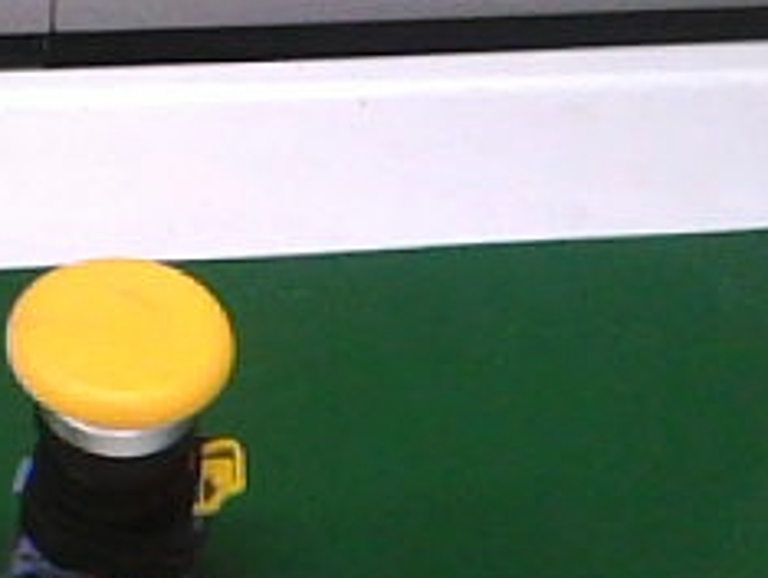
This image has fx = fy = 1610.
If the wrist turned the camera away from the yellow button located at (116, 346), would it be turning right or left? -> right
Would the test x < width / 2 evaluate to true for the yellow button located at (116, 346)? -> yes
